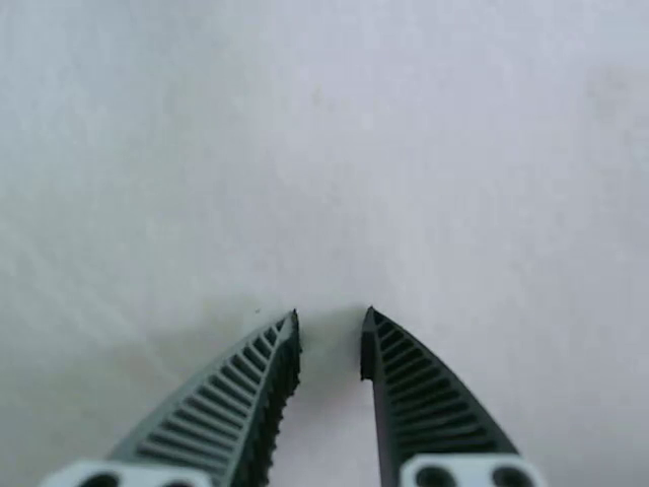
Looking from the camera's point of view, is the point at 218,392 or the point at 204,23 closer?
the point at 218,392

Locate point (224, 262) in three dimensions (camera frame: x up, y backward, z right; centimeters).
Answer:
(-0.2, -14.0, -3.1)

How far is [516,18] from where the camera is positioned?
5.59 inches

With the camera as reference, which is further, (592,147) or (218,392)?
(592,147)

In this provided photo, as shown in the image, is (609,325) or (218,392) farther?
(609,325)

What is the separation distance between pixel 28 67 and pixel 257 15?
6.7 cm

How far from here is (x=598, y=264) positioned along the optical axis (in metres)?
0.149

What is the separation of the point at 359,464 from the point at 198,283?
78 millimetres

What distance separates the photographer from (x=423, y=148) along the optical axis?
14.2cm

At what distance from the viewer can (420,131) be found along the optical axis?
0.465 ft

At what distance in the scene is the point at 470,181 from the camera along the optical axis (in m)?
0.144

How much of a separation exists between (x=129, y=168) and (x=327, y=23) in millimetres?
73

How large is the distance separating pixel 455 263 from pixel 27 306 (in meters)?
0.132

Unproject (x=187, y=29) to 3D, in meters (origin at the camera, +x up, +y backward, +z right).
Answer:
(0.066, -0.134, -0.041)

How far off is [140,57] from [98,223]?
0.165 feet

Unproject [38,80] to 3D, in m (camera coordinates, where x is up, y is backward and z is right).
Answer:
(0.050, -0.133, -0.084)

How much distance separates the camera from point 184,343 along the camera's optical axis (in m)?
0.141

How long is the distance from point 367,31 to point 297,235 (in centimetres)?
6.5

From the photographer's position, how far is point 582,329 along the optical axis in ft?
0.492

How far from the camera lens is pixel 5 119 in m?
0.134

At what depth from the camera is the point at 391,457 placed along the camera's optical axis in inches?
3.61
